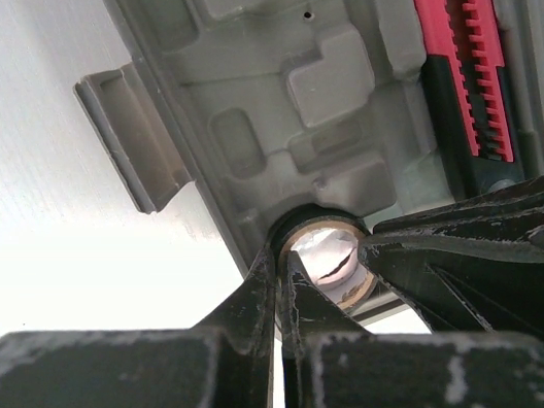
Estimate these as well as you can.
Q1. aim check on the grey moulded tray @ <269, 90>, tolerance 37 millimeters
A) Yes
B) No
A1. B)

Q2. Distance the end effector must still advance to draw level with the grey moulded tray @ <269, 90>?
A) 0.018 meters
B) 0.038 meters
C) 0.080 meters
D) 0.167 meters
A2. B)

